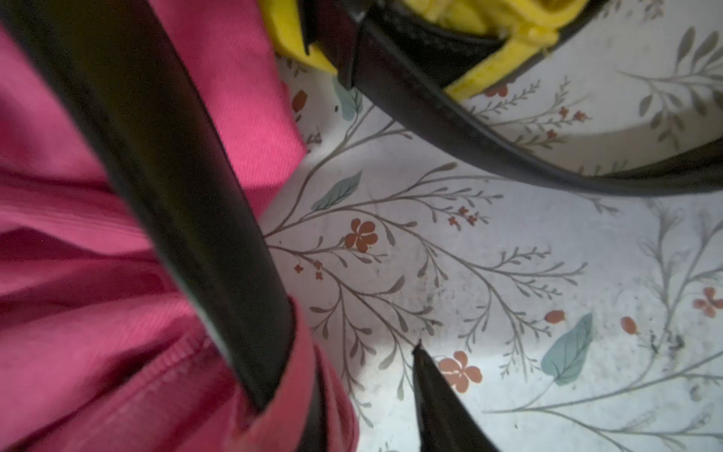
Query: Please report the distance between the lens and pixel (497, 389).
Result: It's roughly 120 mm from the lens.
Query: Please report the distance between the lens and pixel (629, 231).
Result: It's roughly 113 mm from the lens.
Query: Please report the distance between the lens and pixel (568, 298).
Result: It's roughly 116 mm from the lens.
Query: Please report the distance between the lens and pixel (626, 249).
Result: It's roughly 113 mm from the lens.
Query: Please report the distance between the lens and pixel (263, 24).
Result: It's roughly 104 mm from the lens.
